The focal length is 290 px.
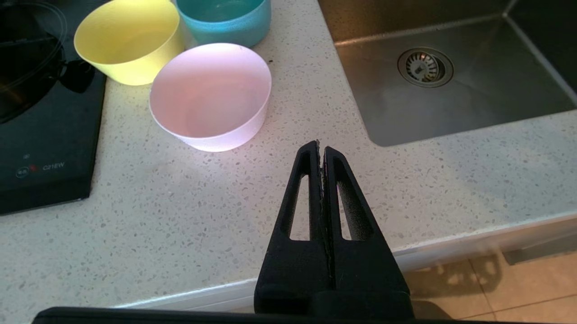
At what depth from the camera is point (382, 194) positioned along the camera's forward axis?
0.903ft

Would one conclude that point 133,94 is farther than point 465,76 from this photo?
No

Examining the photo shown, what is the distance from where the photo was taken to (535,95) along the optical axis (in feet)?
1.907

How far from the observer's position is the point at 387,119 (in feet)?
1.899

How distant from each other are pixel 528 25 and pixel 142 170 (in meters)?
0.829

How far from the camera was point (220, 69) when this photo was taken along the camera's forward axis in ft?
1.047

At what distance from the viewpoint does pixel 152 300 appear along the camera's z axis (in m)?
0.245

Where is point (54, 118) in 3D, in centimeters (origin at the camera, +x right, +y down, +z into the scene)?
(-26.8, -5.3, 33.4)

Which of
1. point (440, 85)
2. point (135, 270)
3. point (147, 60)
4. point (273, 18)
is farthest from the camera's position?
point (440, 85)

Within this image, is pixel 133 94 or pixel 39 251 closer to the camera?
pixel 39 251

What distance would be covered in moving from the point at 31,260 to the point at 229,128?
21.8cm

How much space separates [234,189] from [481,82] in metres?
0.600

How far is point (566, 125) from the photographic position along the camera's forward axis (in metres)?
0.294

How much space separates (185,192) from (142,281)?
0.280 ft

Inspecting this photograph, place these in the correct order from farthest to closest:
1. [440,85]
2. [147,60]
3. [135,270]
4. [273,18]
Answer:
[440,85] > [273,18] > [147,60] > [135,270]

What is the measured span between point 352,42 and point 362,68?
0.270 feet

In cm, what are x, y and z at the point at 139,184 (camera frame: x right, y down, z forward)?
(-14.8, 2.0, 29.3)

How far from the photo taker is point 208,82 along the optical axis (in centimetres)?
32.3

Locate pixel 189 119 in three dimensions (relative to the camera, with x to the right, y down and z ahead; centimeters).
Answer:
(-10.4, -4.8, 31.1)

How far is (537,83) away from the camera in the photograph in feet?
1.950

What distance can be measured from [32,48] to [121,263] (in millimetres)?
339

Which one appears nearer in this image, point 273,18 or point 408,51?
point 273,18

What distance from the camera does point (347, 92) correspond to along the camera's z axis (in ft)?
1.091
